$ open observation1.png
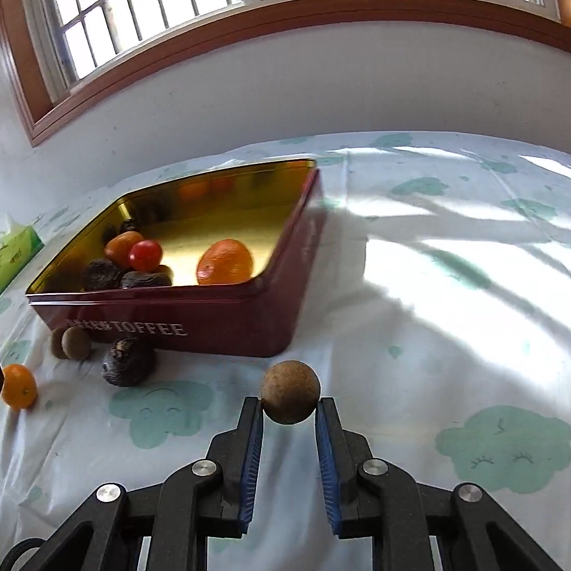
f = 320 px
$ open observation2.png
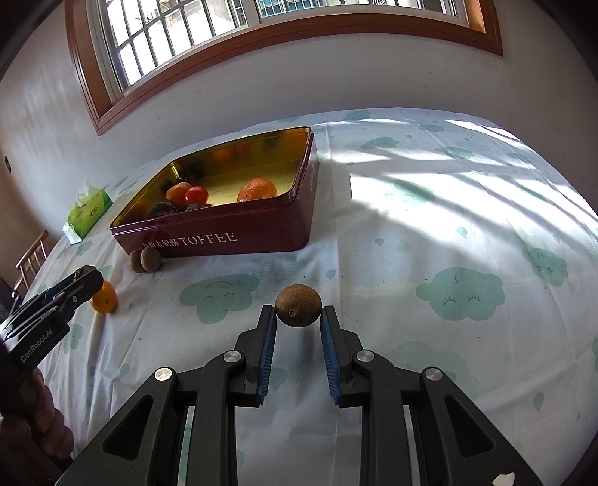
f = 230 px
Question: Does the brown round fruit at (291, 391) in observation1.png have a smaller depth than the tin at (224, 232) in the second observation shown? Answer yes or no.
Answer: Yes

